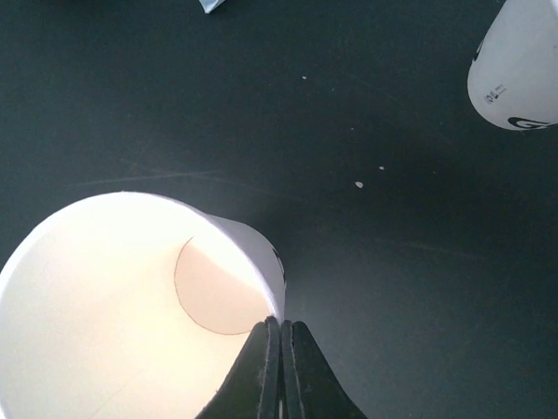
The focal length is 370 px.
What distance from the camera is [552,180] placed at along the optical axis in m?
0.22

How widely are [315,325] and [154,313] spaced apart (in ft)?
0.36

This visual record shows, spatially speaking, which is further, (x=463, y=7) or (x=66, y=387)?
(x=463, y=7)

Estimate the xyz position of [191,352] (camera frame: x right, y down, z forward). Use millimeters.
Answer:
(-40, 65, 164)

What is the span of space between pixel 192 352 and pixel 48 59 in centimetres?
24.9

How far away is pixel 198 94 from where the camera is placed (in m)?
0.25

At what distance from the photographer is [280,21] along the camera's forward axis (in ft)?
0.81

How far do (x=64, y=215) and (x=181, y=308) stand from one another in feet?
0.33

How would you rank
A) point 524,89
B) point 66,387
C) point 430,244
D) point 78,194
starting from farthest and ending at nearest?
point 78,194 > point 430,244 > point 524,89 > point 66,387

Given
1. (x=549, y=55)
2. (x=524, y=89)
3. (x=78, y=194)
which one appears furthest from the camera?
(x=78, y=194)

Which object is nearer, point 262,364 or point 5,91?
point 262,364

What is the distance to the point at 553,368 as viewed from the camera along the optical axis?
0.22 m

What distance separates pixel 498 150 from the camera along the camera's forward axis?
0.741 ft

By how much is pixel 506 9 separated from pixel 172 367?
0.699 ft

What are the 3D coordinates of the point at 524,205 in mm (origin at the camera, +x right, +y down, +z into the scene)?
(149, -2, 223)

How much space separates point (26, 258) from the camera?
3.97 inches

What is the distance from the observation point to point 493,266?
223mm

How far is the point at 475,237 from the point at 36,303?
0.23 metres

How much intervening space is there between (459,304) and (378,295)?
49 mm

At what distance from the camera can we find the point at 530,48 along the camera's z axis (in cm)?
14.9

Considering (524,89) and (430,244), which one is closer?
(524,89)

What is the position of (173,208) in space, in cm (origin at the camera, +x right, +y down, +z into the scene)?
(-2.8, 0.0, 9.6)

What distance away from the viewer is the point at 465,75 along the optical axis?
0.756 feet
